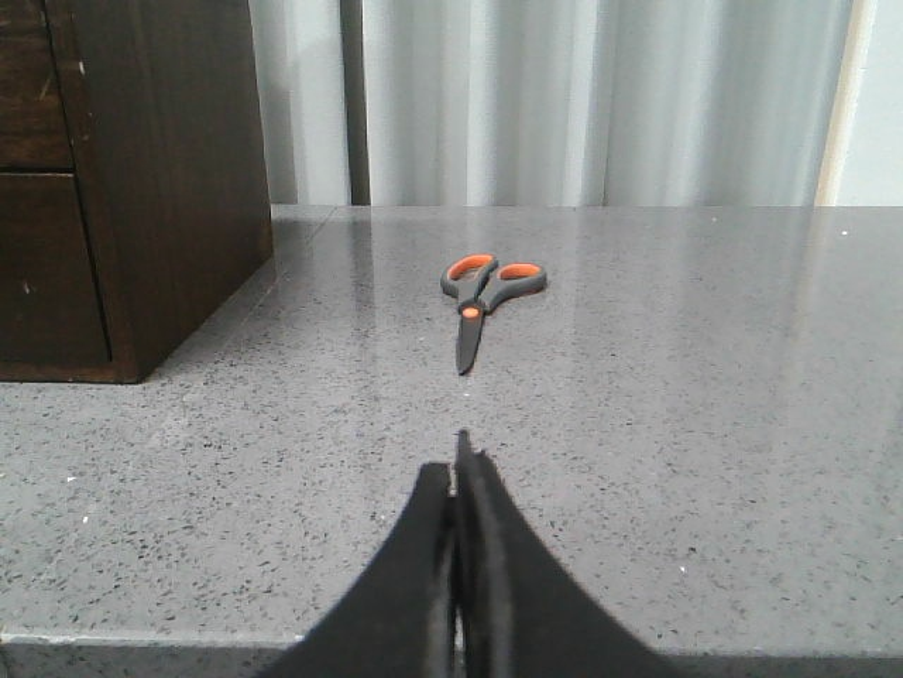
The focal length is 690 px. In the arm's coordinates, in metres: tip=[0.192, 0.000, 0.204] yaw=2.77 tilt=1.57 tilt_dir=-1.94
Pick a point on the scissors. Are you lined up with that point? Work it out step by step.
Scissors: pixel (480, 297)
Where the gripper would land if lowered straight down: below the picture
Offset right in the picture ≈ 0.016 m
Offset up in the picture ≈ 0.364 m
Picture right, in the arm's axes = (cos(yaw), sin(yaw)) = (cos(2.77), sin(2.77)) = (-0.932, 0.363)
Picture up, in the arm's axes = (-sin(yaw), cos(yaw)) = (-0.363, -0.932)
Move = offset right * picture right + offset up * picture up = 0.016 * (-0.932, 0.363) + 0.364 * (-0.363, -0.932) = (-0.147, -0.333) m
Goal = tip + move = (0.192, 0.000) + (-0.147, -0.333) = (0.045, -0.333) m
Length of the move = sqrt((-0.147)^2 + (-0.333)^2) = 0.364 m
Lined up (within 0.02 m)? 0.364 >= 0.02, so no
